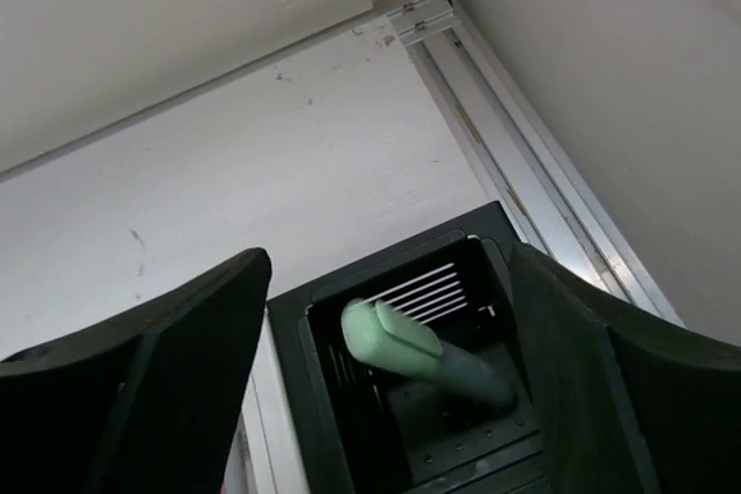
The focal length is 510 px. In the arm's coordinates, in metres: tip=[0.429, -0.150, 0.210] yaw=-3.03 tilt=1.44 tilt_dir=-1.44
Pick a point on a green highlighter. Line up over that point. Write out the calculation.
Green highlighter: pixel (383, 338)
Where the gripper would land: (426, 324)
Gap right in the picture ≈ -0.014 m
Gap up in the picture ≈ -0.008 m
Picture right, in the arm's axes = (cos(yaw), sin(yaw)) = (cos(-3.03), sin(-3.03)) = (-0.994, -0.111)
Picture up, in the arm's axes = (-sin(yaw), cos(yaw)) = (0.111, -0.994)
Move = gap right · picture right + gap up · picture up = -0.014 · (-0.994, -0.111) + (-0.008) · (0.111, -0.994) = (0.013, 0.010) m
New position = tip + move = (0.429, -0.150) + (0.013, 0.010) = (0.442, -0.140) m
Length of the move = √(0.013² + 0.010²) = 0.016 m
Lined up before the move (within 0.02 m)? 0.016 < 0.02, so yes
